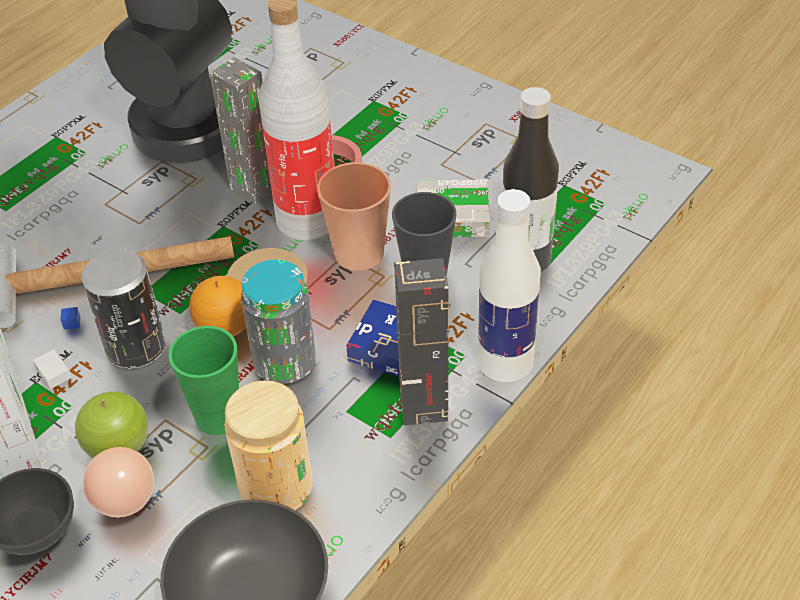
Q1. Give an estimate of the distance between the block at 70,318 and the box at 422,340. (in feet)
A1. 1.4

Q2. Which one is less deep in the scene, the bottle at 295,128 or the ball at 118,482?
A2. ball

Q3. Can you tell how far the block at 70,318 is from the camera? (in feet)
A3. 4.4

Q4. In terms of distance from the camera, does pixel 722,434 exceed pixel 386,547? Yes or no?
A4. Yes

